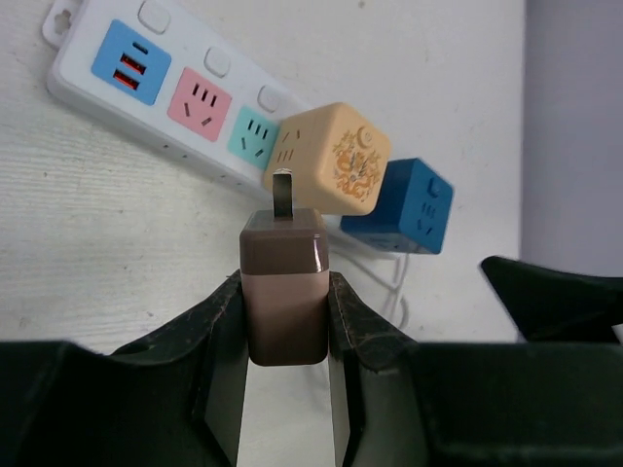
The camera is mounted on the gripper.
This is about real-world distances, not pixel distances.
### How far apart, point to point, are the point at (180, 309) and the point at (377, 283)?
8 inches.

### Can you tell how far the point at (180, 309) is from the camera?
10 inches.

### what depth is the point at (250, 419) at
3 inches.

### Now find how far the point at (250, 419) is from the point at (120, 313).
8 inches.

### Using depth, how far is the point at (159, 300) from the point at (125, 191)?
3 inches.

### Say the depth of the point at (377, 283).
15 inches.

